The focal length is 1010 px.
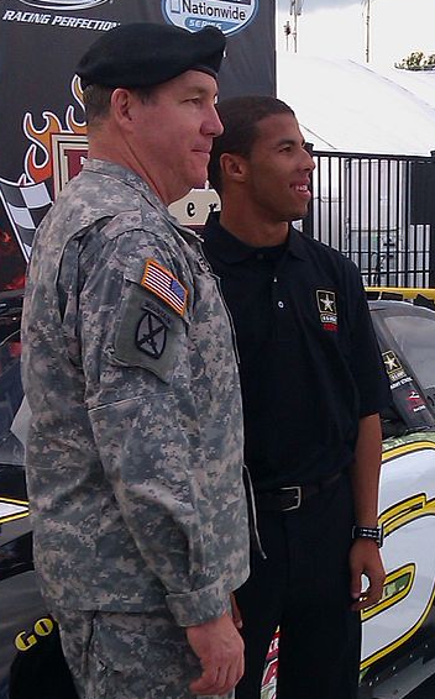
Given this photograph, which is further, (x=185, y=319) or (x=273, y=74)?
(x=273, y=74)

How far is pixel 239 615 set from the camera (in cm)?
184

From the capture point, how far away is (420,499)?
10.1ft

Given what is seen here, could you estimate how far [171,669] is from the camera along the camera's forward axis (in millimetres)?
1617

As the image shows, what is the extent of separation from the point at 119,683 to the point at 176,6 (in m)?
5.79

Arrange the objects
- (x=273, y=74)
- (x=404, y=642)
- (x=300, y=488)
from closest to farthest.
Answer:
(x=300, y=488) < (x=404, y=642) < (x=273, y=74)

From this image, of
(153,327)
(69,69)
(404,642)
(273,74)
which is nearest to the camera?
(153,327)

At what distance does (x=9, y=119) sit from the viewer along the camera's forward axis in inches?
233

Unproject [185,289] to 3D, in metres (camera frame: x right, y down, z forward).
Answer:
(-0.05, -0.10, 1.62)

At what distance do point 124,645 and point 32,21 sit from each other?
497 centimetres

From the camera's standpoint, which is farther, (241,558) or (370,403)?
(370,403)

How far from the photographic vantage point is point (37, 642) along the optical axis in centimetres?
188

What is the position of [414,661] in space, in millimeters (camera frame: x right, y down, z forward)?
(648, 1026, 3303)

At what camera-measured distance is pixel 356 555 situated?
222cm

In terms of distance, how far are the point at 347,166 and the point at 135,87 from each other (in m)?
7.84

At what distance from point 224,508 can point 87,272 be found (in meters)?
0.45

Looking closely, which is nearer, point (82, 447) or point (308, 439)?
point (82, 447)

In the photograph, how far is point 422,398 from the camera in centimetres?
338

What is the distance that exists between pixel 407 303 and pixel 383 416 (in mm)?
567

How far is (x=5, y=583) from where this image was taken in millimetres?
1916

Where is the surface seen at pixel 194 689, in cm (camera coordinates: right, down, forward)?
(-4, 55, 162)

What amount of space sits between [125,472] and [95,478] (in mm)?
114

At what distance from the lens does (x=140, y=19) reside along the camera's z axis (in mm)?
6503
